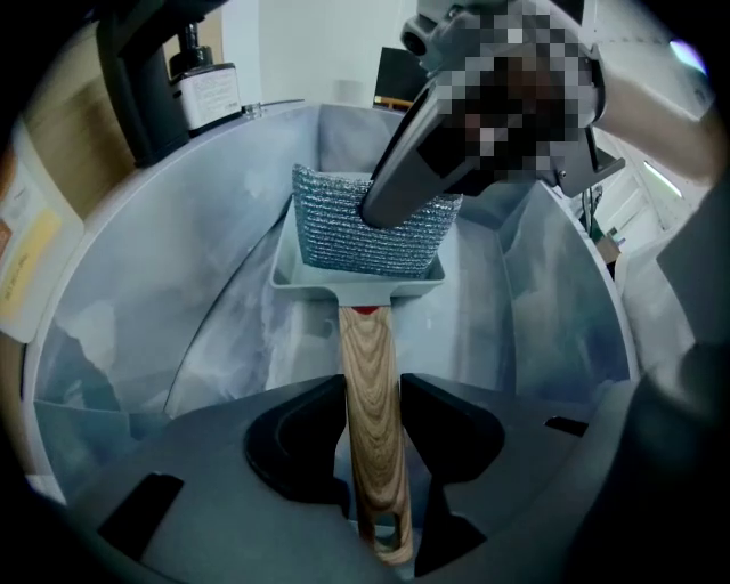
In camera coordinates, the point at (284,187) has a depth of twenty centimetres.
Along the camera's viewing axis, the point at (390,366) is eleven centimetres out.
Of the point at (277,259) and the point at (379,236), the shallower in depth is the point at (379,236).
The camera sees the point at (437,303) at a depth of eighteen centimetres.
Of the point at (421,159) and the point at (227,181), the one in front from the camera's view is the point at (421,159).
